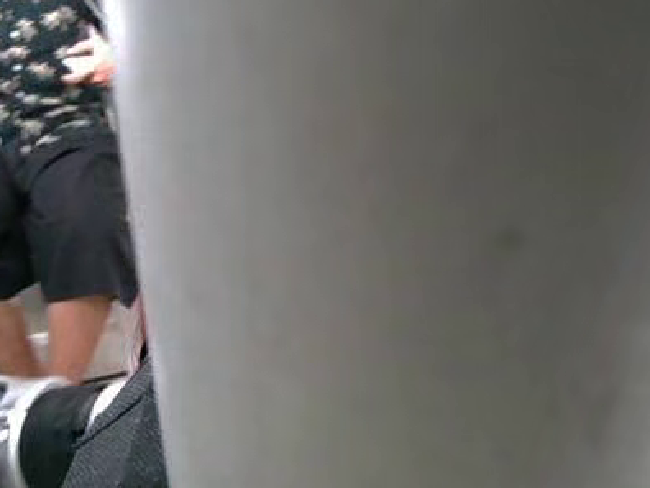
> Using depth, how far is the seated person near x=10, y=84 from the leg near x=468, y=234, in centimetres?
approximately 149 cm
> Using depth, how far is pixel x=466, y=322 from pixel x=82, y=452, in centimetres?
approximately 5 cm
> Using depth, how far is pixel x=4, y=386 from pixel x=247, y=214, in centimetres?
approximately 34 cm
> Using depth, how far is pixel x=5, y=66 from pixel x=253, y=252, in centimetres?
approximately 148 cm
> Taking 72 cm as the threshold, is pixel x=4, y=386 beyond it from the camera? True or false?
false
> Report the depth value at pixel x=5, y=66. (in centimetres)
approximately 133 cm
